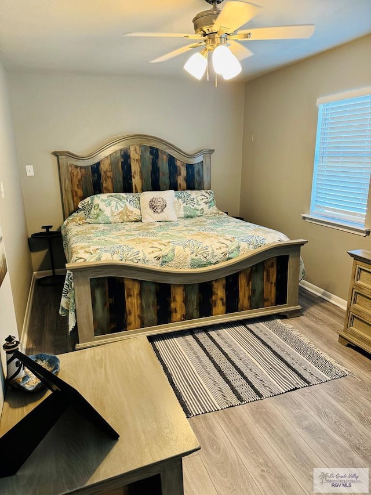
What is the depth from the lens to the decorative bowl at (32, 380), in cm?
113.0
